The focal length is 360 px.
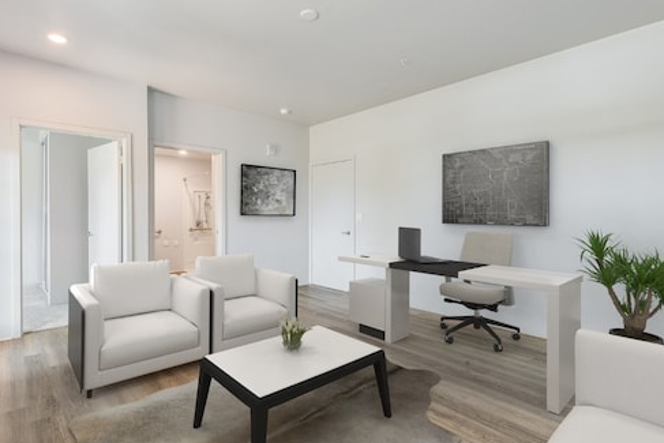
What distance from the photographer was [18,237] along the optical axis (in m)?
3.14

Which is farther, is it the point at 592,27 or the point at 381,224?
the point at 381,224

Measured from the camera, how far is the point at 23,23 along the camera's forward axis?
2.56 meters

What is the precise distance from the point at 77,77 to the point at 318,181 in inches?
134

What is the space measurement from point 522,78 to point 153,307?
3959 millimetres

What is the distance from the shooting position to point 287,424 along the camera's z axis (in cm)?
205

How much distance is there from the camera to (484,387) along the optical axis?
2588 mm

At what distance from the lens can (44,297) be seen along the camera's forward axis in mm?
4592

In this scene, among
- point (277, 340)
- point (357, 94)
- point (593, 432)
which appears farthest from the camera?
point (357, 94)

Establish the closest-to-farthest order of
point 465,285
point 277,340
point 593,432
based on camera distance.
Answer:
1. point 593,432
2. point 277,340
3. point 465,285

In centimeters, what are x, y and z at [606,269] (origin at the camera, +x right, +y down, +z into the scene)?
(189, 32, 266)

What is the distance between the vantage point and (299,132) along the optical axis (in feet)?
18.9

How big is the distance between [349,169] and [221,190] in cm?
185

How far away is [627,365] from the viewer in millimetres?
1549

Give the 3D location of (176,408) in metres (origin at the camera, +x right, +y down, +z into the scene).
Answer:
(-0.94, 1.12, 2.15)

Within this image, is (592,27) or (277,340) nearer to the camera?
(277,340)

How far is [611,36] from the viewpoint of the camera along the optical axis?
307cm

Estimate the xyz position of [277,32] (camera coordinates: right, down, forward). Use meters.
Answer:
(-0.44, -1.51, 2.81)

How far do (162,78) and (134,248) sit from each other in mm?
1880

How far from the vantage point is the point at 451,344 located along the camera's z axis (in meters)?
3.37

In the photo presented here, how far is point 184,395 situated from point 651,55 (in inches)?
166

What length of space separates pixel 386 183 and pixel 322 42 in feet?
7.22

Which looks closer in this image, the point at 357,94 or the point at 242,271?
the point at 242,271
